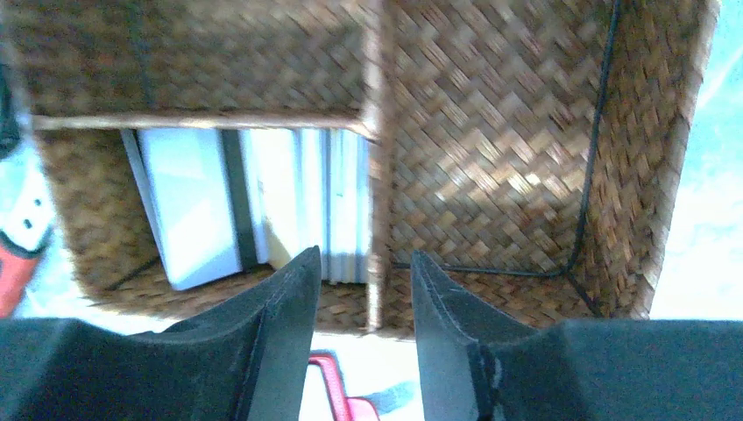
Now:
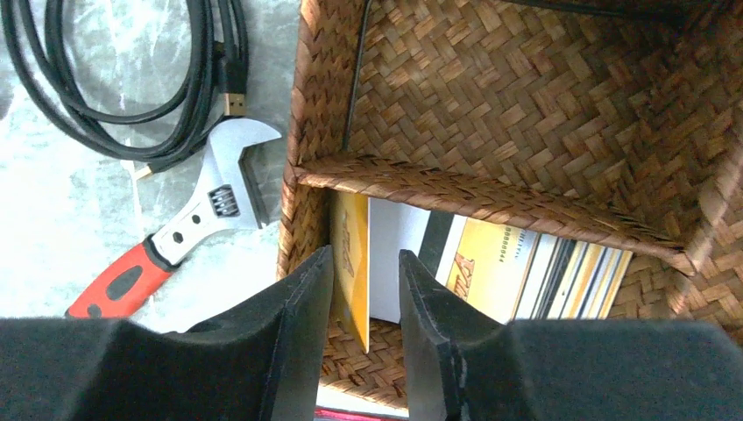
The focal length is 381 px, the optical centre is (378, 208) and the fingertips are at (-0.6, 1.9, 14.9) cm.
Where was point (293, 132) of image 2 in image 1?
[19, 82]
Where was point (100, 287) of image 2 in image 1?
out of view
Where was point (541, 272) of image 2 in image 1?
[316, 176]
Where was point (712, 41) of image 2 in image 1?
out of view
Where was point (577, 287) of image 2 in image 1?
[347, 183]
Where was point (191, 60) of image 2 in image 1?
out of view
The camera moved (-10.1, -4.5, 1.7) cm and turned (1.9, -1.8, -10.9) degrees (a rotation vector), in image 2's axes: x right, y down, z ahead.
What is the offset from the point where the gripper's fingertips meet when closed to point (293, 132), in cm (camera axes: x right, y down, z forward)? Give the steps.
Same point in image 1: (19, 82)
Lens distortion: small
Corrected for the turn = (19, 82) rotated by (-1.9, 1.8, 10.9) degrees = (73, 37)
Shift in x = 73 − 293 = -220 px
Pixels from centre = 73 − 378 = -305 px
Depth = (focal length × move right − pixels from centre × move ahead) / shift = (381 × (-10.1) − (-305) × 1.7) / (-220) = (-3848.1 − (-518.5)) / (-220) = -3329.6 / (-220) = 15.1 cm
Right of the camera = (x − centre x) × depth / focal length = (293 − 378) × 15.1 / 381 = -3.4 cm
Down from the camera = (y − centre y) × depth / focal length = (132 − 208) × 15.1 / 381 = -3.0 cm
From the fingertips = (right, down, depth) − fingertips = (-3.4, -3.0, 15.1) − (-0.6, 1.9, 14.9) = (-2.8, -4.9, 0.2) cm
Between the fingers? no
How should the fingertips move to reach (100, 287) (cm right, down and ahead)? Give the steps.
Same point in image 1: out of view, so can't triangulate
Depth by eye ≈ 27.2 cm
Right of the camera ≈ -20.1 cm
Down from the camera ≈ 5.7 cm
From the fingertips = (right, down, depth) − fingertips = (-20.1, 5.7, 27.2) − (-0.6, 1.9, 14.9) = (-19.5, 3.8, 12.3) cm
Between the fingers? no
